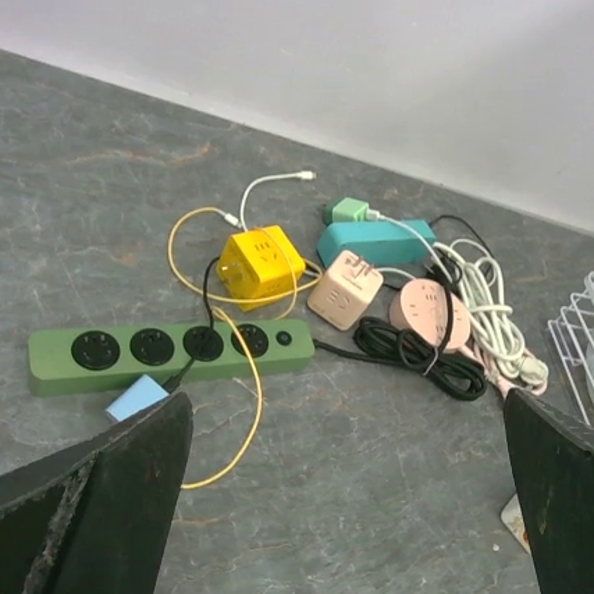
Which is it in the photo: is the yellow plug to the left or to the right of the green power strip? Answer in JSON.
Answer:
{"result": "right"}
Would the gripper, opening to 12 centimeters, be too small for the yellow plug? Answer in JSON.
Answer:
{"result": false}
